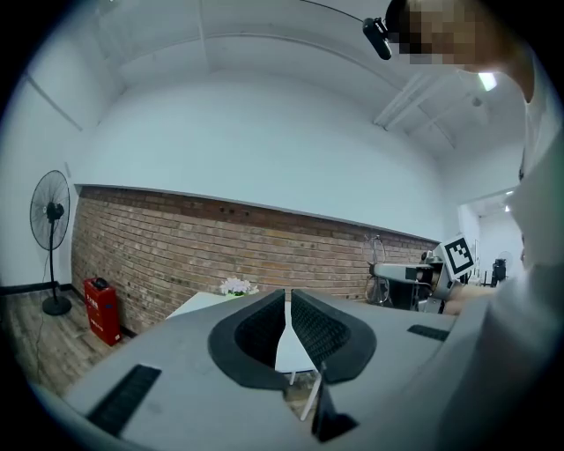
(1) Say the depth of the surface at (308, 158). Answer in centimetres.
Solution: 95.9 centimetres
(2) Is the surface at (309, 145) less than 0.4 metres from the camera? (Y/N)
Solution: N
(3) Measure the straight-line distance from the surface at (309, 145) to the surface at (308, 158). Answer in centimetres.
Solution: 12.8 centimetres
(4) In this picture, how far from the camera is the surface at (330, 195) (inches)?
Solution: 37.3 inches
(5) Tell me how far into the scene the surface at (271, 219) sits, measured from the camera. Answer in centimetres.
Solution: 98.7 centimetres
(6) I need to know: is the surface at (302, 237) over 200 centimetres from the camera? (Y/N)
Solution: N
